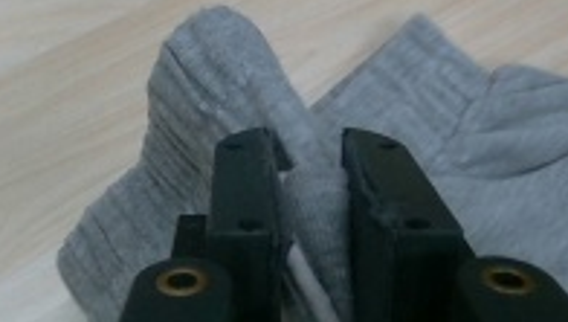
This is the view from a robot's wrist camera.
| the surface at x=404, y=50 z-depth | 255 millimetres |
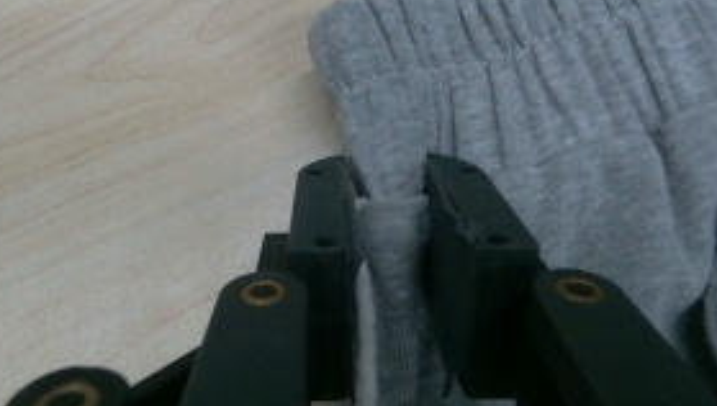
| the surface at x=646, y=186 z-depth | 102 millimetres |
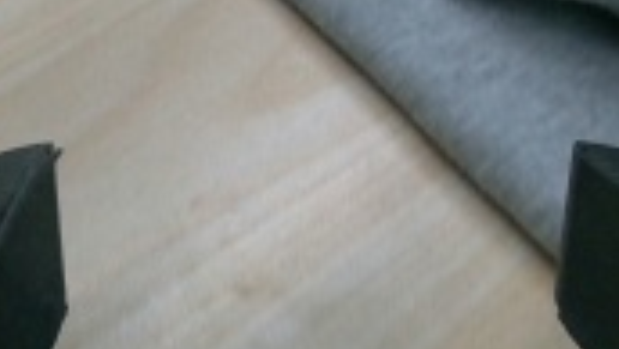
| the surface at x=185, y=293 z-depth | 126 millimetres |
